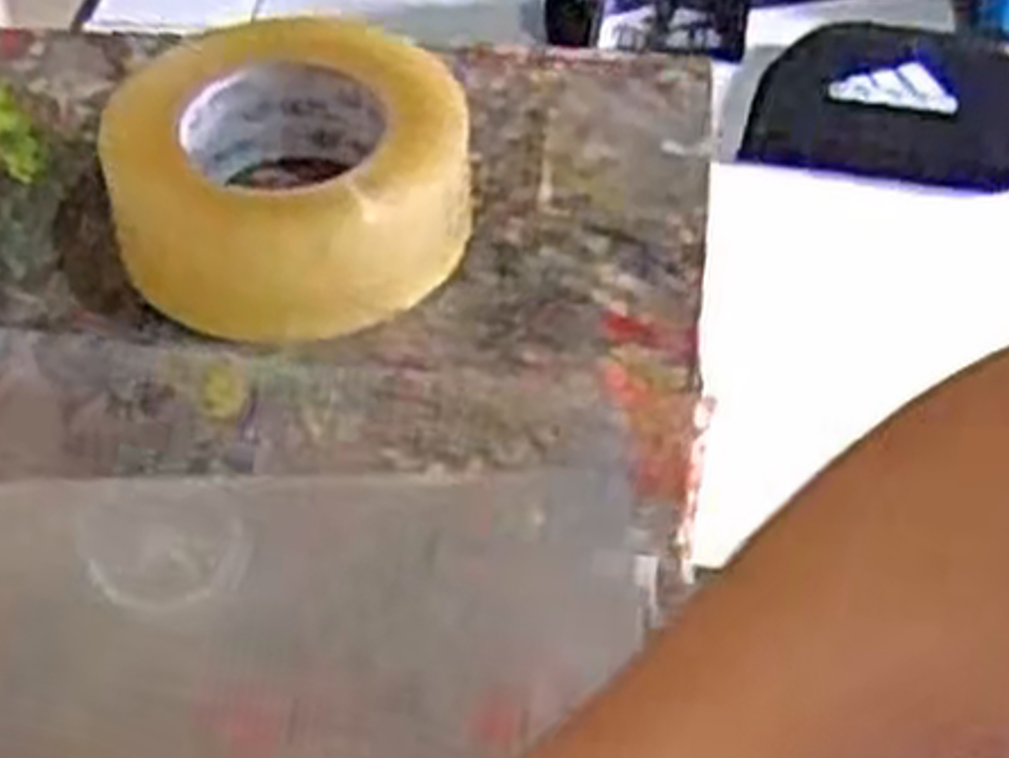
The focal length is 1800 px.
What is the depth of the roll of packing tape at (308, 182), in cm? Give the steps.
Endpoints: (99, 178), (473, 178)
Real span ≈ 14.0 cm
Apparent span = 473 - 99 = 374 px
Depth = focal length × real span / apparent span = 1800 × 14.0 / 374 = 67.4 cm
